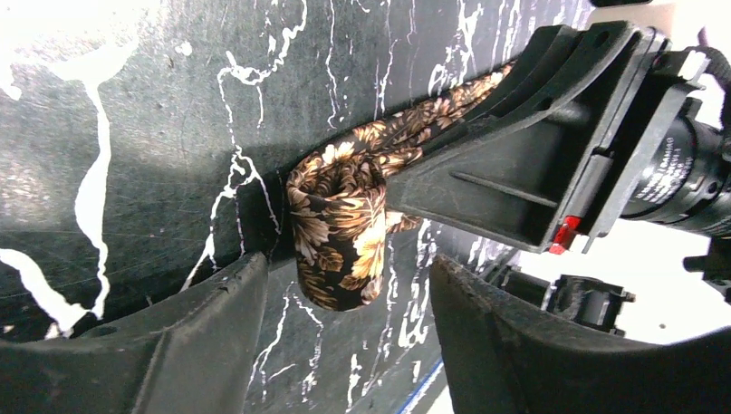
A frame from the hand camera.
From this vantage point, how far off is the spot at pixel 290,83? Close to 140 millimeters.
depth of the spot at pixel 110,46 Somewhere near 90 millimeters.
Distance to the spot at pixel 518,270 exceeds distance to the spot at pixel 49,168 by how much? About 451 millimeters.
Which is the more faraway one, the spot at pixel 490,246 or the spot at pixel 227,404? That's the spot at pixel 490,246.
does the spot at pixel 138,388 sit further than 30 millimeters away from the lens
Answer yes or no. yes
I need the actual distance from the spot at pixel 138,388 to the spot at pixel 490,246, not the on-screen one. ~437 millimeters
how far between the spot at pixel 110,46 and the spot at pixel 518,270 My estimate is 536 millimeters.
